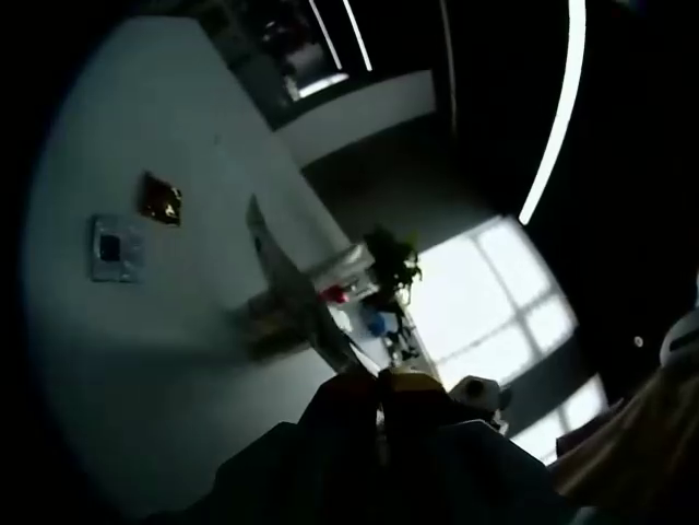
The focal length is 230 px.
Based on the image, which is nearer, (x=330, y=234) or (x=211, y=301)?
(x=211, y=301)

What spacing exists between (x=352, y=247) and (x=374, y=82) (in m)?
2.737

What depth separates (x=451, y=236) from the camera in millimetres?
2580

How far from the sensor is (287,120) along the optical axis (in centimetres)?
209.9

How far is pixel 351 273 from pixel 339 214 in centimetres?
284.4

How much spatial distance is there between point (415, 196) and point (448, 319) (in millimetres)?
1580

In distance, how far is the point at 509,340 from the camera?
6.654 feet

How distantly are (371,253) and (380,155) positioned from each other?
2.596 m

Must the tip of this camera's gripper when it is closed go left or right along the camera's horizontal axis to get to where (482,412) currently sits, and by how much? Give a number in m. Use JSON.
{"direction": "right", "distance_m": 0.132}

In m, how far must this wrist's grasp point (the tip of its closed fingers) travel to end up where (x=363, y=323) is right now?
0.830

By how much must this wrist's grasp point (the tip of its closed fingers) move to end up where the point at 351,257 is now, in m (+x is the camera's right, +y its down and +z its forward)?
(-0.019, -0.062, 0.112)

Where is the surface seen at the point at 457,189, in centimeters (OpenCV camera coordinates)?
(111.1, -103.3, 276.0)

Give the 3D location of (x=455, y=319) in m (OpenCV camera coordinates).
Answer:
(0.876, 0.528, 2.268)

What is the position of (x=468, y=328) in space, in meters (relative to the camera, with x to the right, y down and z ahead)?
(0.994, 0.614, 2.200)

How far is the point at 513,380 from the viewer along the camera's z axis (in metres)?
1.857

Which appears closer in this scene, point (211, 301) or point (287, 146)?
point (211, 301)

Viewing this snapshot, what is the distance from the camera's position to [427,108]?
8.081 ft

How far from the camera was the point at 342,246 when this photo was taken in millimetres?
1315

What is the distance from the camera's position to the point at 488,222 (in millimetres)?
2546

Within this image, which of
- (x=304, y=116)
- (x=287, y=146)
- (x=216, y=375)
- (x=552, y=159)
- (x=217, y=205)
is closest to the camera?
(x=216, y=375)

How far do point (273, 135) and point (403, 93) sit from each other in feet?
7.113

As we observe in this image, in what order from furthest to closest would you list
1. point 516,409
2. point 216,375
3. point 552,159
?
point 516,409
point 552,159
point 216,375

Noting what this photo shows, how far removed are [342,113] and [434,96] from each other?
1.217 m

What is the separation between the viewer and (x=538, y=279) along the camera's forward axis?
216.2 cm

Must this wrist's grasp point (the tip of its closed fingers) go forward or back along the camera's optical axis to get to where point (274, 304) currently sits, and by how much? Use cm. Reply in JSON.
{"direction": "forward", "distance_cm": 12.3}

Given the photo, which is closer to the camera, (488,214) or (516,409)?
(516,409)

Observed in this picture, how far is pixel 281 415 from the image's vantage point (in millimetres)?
233
